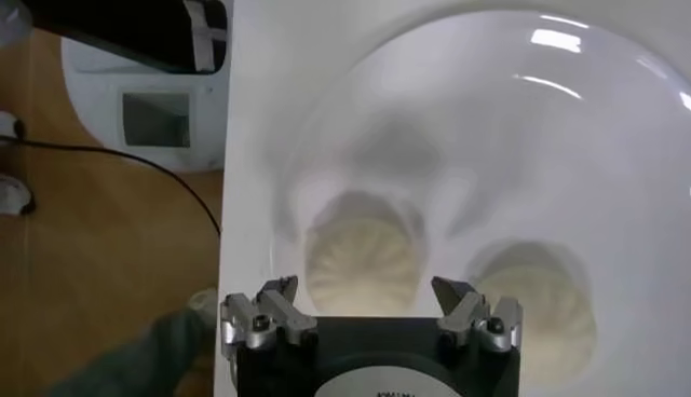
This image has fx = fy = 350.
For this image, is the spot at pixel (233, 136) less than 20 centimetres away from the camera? no
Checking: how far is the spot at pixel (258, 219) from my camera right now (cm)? I'd say 28.2 centimetres.
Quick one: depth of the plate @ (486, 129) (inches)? The camera is 10.1 inches from the plate @ (486, 129).
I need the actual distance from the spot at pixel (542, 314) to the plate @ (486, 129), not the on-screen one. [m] Best guess: 0.130 metres.
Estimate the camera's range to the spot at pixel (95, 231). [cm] 111.5 centimetres or so.
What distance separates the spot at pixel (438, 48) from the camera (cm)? It's about 24.4 centimetres away.
